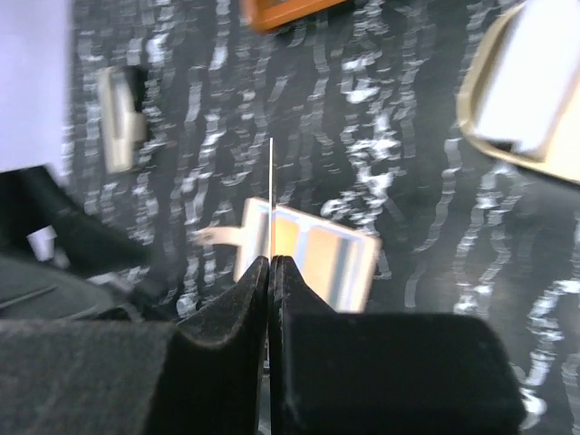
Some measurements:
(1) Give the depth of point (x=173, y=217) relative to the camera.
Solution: Close to 0.496 metres.
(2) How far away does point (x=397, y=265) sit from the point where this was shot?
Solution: 0.321 metres, roughly.
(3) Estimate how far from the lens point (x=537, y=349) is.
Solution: Looks like 0.264 metres.
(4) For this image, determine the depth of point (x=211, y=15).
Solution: Approximately 0.423 metres.
